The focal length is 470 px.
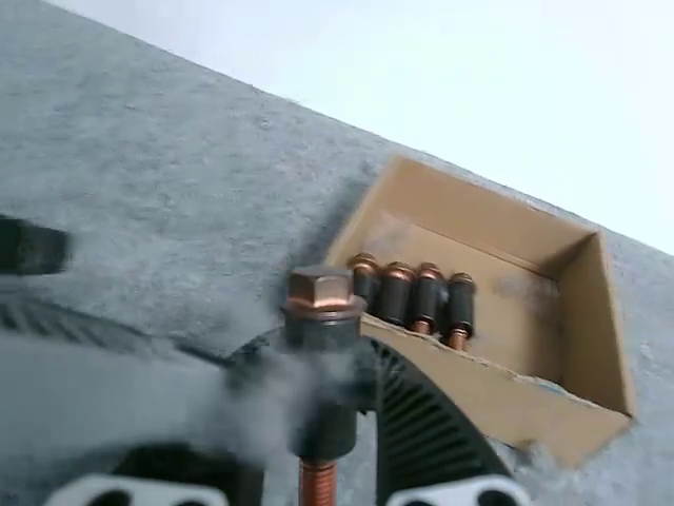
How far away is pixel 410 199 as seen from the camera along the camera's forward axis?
13.42 inches

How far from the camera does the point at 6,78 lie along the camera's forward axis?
0.374m

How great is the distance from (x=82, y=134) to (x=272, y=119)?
0.517 feet

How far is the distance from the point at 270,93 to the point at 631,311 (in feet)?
1.226

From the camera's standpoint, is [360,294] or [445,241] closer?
[360,294]

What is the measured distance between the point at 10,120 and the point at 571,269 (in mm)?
402

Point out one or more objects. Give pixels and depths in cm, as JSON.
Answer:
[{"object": "sleeved bolt", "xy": [319, 315], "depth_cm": 9.9}]

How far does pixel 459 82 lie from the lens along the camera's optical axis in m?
0.414

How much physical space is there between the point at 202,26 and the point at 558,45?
0.326m

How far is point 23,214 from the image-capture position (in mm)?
266

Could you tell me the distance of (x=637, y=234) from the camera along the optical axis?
0.434m

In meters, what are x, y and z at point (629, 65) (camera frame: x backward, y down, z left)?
(-0.365, -0.144, -0.216)

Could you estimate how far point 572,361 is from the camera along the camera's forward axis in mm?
267

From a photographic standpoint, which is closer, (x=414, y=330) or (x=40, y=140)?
(x=414, y=330)

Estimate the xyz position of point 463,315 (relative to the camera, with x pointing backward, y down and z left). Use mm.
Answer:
(-264, 35, -64)

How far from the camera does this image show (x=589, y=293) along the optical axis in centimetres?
28.3

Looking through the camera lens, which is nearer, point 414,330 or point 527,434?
point 527,434

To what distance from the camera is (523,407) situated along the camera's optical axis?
20.6 cm
